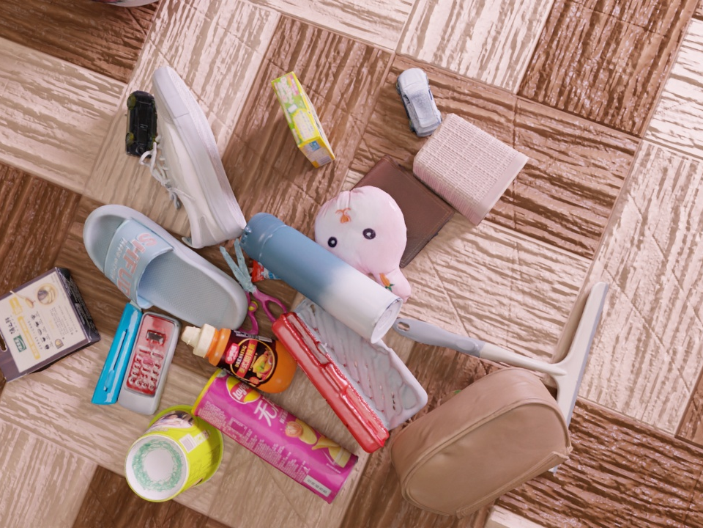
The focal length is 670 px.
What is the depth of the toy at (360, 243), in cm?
84.6
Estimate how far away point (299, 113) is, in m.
0.820
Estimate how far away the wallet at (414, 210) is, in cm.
87.2
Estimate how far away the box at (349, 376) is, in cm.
83.8
